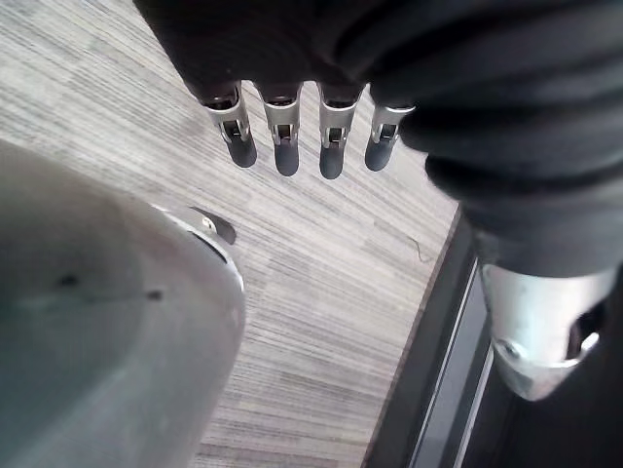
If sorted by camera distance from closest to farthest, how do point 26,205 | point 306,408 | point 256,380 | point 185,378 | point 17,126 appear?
1. point 26,205
2. point 185,378
3. point 17,126
4. point 256,380
5. point 306,408

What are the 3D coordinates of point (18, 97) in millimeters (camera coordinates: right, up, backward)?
(-441, 209, -423)

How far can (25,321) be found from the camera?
0.085 metres

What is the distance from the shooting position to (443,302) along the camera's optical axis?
77.4 centimetres

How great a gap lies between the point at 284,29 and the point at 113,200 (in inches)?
4.39

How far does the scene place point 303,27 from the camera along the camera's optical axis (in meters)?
0.064

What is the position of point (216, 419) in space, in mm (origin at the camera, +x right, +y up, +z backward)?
(-212, -357, -600)

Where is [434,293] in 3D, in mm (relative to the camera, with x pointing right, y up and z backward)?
(309, -140, -814)

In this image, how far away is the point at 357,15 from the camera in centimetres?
5.6

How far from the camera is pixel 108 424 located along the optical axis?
0.102m

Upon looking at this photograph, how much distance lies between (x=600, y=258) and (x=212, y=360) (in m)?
0.167

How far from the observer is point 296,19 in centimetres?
6.2

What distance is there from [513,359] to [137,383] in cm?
13.4

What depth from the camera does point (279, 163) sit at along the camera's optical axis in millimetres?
170

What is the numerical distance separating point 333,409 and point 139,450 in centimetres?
70.0

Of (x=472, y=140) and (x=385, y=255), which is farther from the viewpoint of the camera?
(x=385, y=255)

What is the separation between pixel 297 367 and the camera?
672mm

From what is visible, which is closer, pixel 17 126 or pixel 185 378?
pixel 185 378

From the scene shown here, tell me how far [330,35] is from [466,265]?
789 millimetres

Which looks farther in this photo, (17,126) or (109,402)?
(17,126)

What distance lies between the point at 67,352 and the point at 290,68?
109 mm

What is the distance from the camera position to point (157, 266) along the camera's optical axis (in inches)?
5.17

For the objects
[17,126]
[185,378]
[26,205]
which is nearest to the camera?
[26,205]
